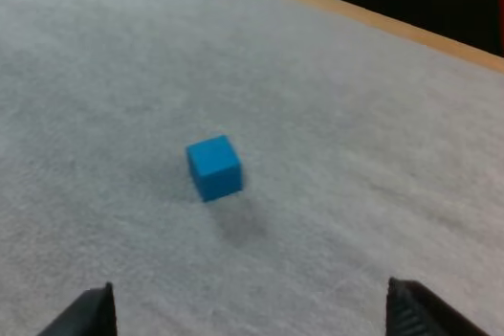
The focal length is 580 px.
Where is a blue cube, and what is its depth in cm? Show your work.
Location: (215, 167)
Opposite edges: (206, 140), (224, 195)
Size in pixels = √((224 - 206)² + (195 - 140)²) = 58 px
Actual size ≈ 5.4 cm
Depth = focal length · actual size / size in pixels = 580 · 5.4 / 58 = 54.0 cm
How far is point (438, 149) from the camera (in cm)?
57.8
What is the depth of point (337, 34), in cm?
70.6
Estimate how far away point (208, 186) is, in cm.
52.4
